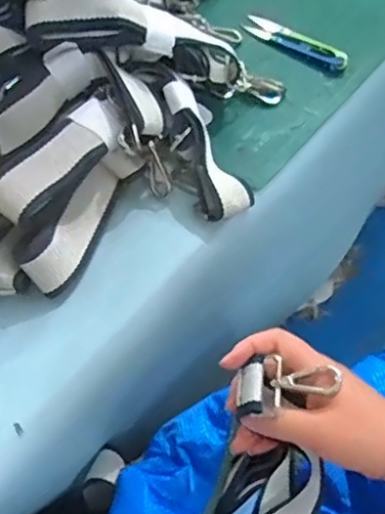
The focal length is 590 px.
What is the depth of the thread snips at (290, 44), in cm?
57.8
